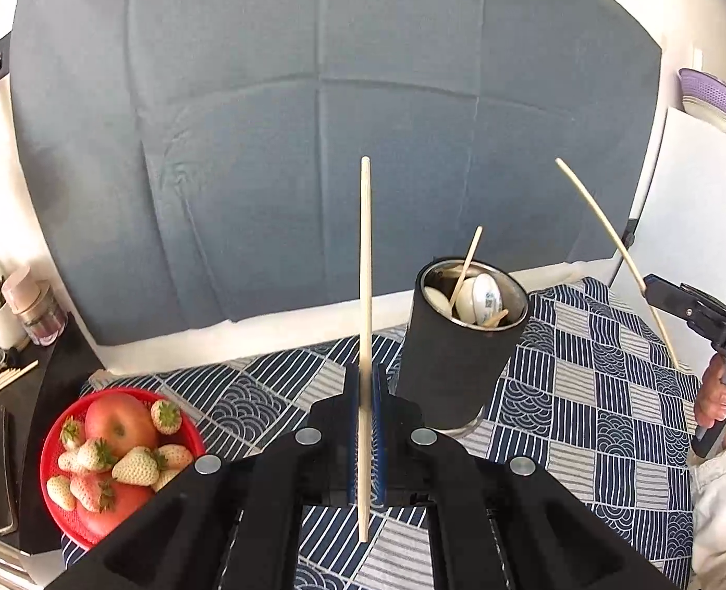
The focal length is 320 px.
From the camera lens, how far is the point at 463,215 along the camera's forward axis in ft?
1.452

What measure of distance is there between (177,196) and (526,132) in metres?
0.472

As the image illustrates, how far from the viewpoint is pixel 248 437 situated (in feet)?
0.976

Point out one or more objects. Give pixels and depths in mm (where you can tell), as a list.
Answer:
- patterned bedspread [598, 425]: 314 mm
- white spoon [481, 297]: 294 mm
- pale chopstick [364, 321]
- grey headboard [311, 110]: 294 mm
- black utensil holder [459, 352]: 241 mm

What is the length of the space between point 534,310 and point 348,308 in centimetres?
31.2

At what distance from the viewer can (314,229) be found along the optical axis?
0.385m

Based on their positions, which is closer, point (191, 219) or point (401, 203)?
point (191, 219)

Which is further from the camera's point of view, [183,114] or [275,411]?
[275,411]

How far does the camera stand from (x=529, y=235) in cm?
52.0

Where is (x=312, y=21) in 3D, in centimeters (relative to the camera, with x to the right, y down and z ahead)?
(-5.1, -27.6, 23.2)

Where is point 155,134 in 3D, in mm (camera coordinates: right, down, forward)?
(-215, -167, 251)

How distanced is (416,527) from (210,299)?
1.198ft

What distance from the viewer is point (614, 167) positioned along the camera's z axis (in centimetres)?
48.6

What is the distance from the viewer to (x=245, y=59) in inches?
9.37

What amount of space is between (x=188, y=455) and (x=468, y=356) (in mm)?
251

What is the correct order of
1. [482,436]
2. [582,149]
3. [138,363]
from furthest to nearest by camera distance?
[582,149], [138,363], [482,436]

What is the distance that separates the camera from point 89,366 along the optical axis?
0.352m

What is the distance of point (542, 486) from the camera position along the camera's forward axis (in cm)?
5.6
